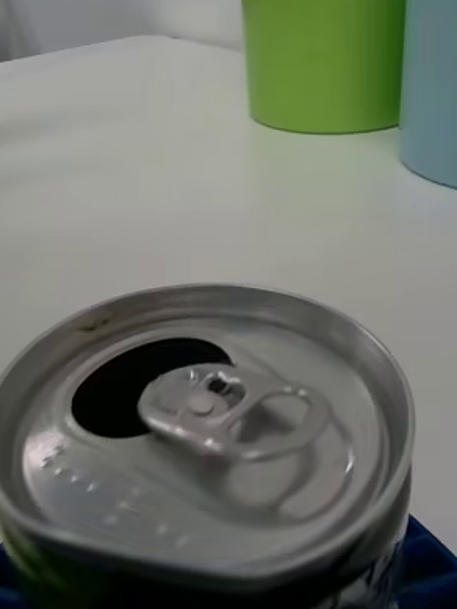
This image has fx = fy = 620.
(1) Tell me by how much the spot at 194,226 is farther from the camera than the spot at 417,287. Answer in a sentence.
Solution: The depth gap between the spot at 417,287 and the farther spot at 194,226 is 3 in.
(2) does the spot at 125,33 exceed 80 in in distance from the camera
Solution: no
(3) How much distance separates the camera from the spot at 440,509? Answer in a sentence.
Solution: The distance between the lens and the spot at 440,509 is 7 in.
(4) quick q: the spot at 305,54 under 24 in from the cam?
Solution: yes
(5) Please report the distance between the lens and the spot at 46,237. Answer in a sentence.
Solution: The camera's distance to the spot at 46,237 comes out to 14 in.
